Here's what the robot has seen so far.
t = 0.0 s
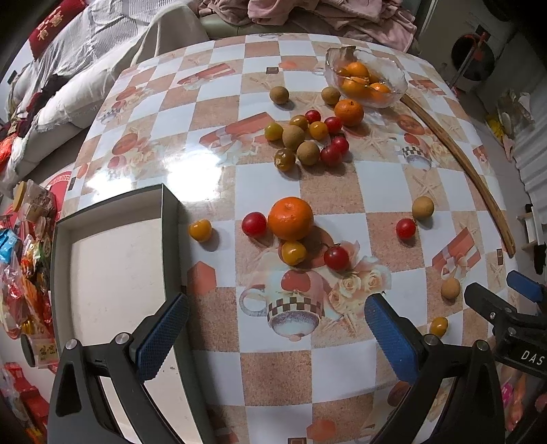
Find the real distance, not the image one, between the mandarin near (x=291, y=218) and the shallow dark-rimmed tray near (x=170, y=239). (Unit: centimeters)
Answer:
11.2
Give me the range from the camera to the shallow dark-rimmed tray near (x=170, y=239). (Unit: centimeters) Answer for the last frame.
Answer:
17.9
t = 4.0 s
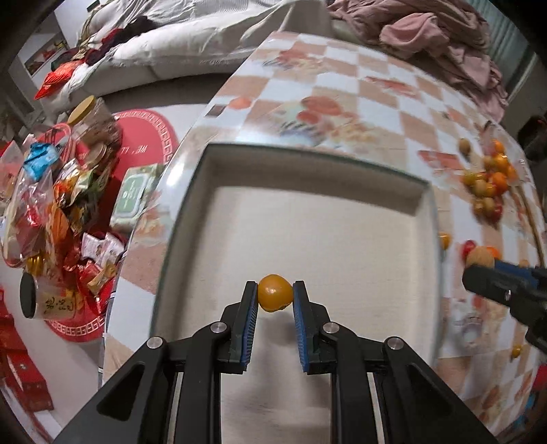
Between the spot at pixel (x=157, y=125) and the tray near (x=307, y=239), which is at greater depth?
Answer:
spot at pixel (x=157, y=125)
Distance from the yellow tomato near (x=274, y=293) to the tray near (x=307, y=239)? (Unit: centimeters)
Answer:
6.9
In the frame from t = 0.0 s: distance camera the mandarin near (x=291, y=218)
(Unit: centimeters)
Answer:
16.6
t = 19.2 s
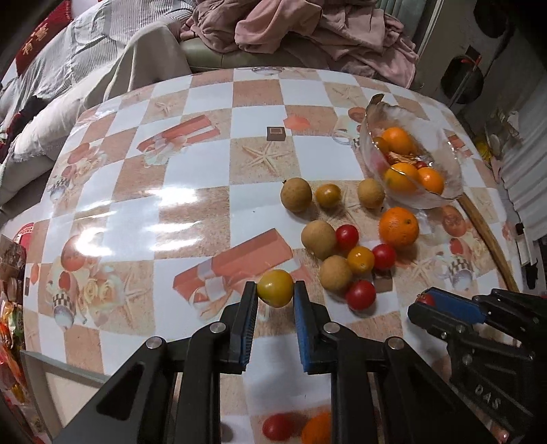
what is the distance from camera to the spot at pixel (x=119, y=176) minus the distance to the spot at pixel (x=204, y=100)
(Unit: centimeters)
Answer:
-4.8
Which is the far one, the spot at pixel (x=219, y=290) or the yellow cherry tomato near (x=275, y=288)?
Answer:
spot at pixel (x=219, y=290)
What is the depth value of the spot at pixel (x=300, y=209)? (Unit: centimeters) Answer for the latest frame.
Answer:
16.3
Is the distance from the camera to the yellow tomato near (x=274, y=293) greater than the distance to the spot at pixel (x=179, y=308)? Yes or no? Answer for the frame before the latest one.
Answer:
No.
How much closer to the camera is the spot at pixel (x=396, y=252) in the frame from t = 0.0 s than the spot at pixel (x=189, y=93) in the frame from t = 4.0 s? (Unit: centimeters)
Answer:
83.1
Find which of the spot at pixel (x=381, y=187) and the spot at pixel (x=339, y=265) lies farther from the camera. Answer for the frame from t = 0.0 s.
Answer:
spot at pixel (x=381, y=187)
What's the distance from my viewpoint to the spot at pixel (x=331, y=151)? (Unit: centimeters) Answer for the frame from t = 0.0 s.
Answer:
19.7
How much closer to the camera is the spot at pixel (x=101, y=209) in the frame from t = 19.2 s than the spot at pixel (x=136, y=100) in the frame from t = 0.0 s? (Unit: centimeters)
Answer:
10.1
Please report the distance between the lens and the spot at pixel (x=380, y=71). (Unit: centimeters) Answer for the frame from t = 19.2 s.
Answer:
47.6
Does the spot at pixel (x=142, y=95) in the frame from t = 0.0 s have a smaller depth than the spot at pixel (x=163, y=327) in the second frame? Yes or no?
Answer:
No.
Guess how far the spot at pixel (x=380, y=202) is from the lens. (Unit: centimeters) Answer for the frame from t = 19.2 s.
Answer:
16.5
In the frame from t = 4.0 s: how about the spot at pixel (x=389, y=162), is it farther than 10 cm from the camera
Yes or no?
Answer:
Yes.
